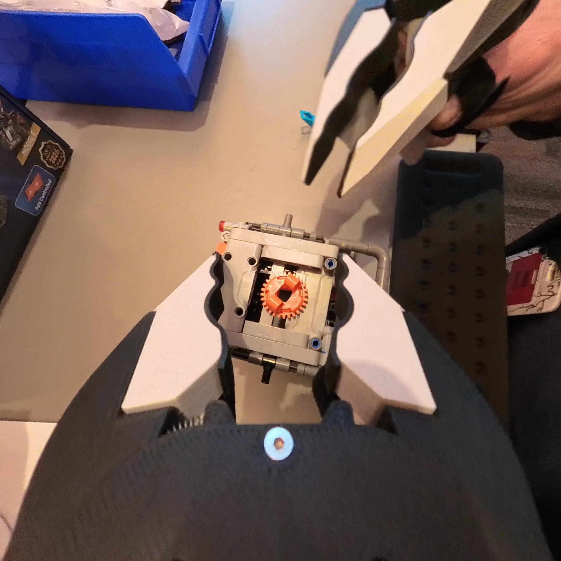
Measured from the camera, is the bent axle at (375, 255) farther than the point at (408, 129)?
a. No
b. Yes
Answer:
b. Yes
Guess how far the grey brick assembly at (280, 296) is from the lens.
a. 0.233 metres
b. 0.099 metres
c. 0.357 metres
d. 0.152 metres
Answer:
d. 0.152 metres
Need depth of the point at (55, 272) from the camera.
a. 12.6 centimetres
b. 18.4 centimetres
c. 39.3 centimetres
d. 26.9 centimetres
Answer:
d. 26.9 centimetres
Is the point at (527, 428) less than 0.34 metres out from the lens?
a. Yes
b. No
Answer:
a. Yes
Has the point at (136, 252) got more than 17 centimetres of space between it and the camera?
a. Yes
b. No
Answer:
a. Yes
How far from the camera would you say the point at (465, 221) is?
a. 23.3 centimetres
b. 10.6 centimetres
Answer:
a. 23.3 centimetres
